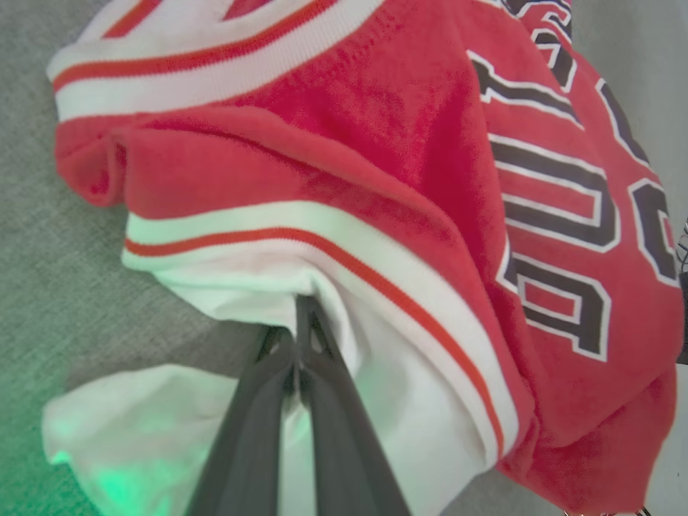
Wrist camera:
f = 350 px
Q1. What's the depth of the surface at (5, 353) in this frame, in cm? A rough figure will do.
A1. 8 centimetres.

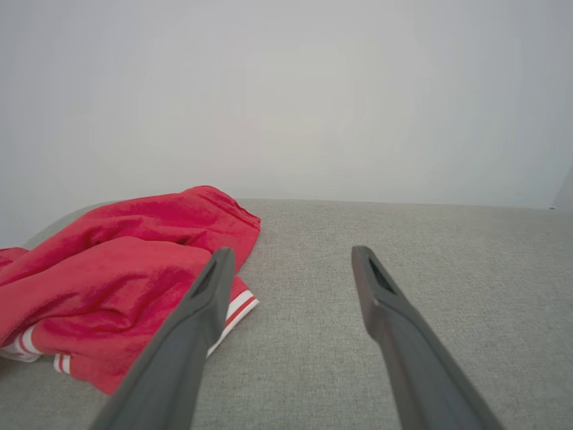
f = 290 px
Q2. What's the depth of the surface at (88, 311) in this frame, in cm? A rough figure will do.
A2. 20 centimetres.

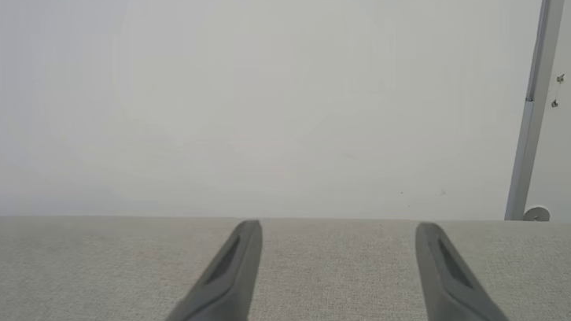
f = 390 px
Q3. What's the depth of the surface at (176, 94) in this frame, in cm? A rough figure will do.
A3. 56 centimetres.

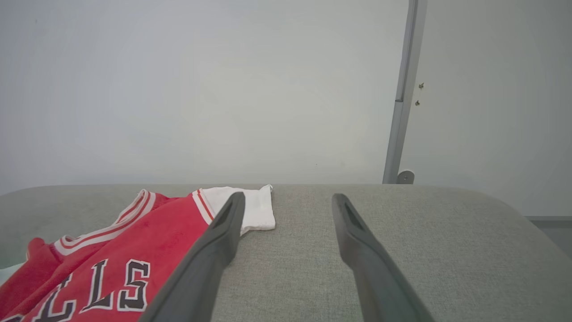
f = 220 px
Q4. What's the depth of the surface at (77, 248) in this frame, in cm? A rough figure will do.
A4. 25 centimetres.

